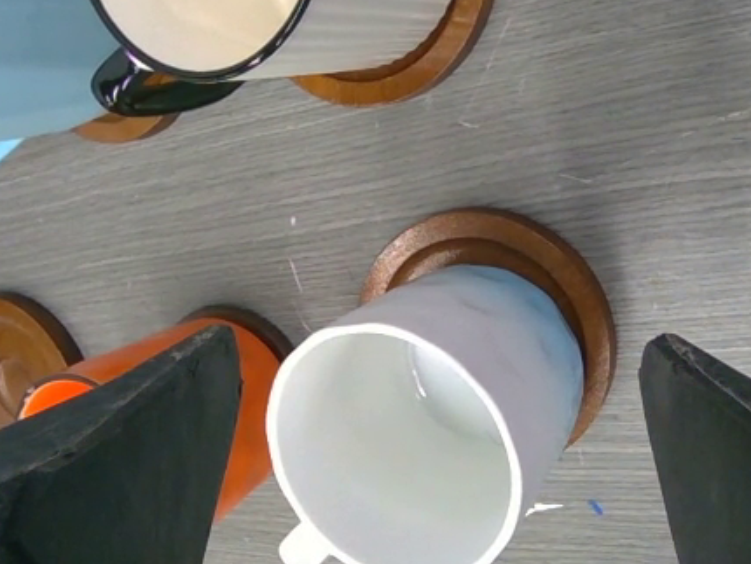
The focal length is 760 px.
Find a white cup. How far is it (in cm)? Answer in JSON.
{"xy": [423, 404], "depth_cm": 31.4}
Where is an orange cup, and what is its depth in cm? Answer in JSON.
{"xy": [248, 463], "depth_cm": 33.0}
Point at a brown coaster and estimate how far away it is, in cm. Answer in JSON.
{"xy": [470, 236], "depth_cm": 29.7}
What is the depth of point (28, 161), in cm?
40.0
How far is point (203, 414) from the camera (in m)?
0.128
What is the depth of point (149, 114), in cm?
25.6
